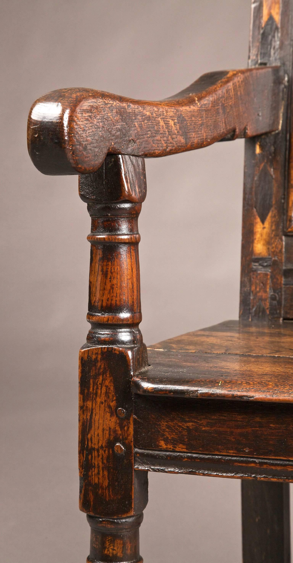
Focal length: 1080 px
How long would a straight line from the point at [101, 367] to the chair front leg @ [112, 364] be?
0.013 meters

Give me the range from the camera to the chair front leg @ [112, 364].
1.113 meters

For the log: distance between the point at [106, 209] and the point at [206, 381]?
0.204 meters

Estimate how far from the lens the point at [206, 381] is.
1.078 meters

Checking: how far is the point at [129, 336] from my camera right now?
1.125 meters

Estimate depth: the point at [101, 367].
1.118 meters

Is the point at [106, 209] in excess of 0.5 meters from the lens?
Yes

